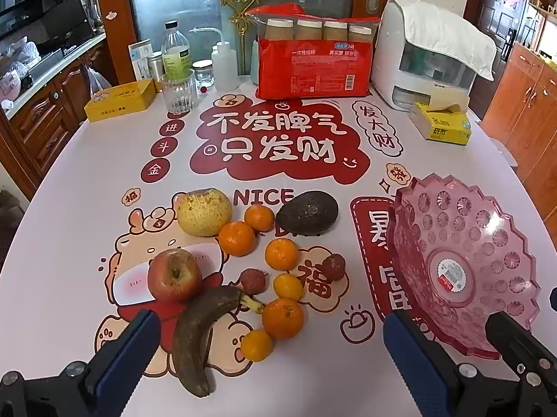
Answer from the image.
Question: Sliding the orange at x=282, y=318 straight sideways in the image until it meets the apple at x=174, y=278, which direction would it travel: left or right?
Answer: left

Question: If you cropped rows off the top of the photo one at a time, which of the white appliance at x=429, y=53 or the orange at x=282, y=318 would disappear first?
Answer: the white appliance

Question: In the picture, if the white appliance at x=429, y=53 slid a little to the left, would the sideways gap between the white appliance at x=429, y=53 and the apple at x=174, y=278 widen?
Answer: no

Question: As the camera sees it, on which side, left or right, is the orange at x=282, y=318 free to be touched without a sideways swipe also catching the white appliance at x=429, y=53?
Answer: left

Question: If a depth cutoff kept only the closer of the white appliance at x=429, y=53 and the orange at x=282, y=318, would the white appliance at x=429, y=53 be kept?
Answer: no

